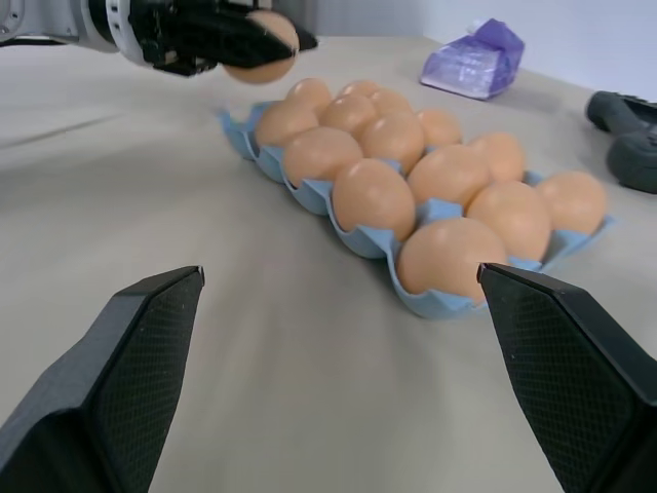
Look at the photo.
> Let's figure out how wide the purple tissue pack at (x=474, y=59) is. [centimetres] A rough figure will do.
9 centimetres
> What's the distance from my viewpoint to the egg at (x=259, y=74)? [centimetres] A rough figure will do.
27 centimetres
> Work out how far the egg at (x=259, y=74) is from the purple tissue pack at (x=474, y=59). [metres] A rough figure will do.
0.38 metres
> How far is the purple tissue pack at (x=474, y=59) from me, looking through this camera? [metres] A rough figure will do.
0.53 metres
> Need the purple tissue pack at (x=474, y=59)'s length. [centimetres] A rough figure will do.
13 centimetres
